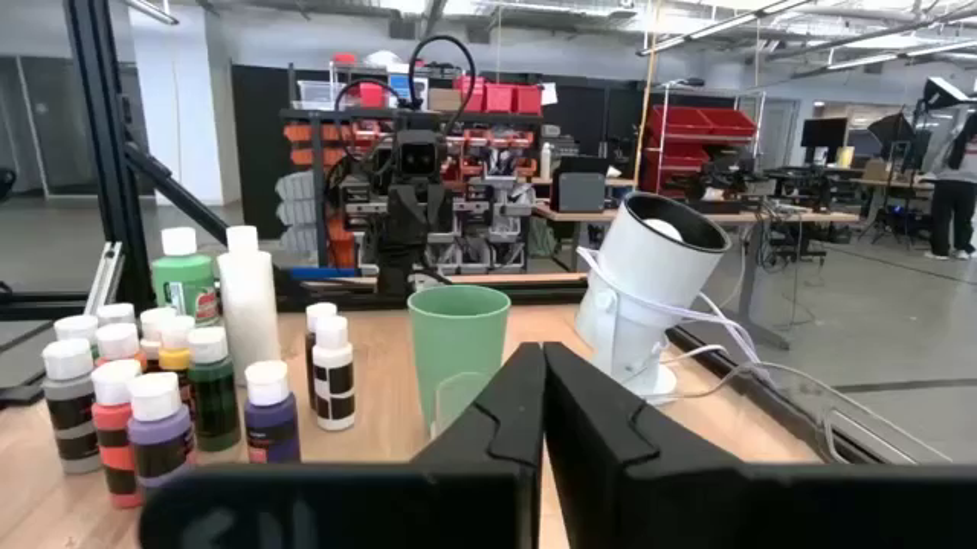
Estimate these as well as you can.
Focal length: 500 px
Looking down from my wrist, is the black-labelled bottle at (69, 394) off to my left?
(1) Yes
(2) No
1
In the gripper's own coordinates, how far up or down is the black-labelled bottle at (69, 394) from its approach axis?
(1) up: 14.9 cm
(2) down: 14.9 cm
2
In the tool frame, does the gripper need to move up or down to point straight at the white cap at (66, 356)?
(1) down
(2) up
1
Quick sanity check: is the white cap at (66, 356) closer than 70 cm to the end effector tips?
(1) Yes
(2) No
1
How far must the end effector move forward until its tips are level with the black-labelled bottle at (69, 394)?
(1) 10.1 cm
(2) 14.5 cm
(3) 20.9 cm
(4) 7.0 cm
3
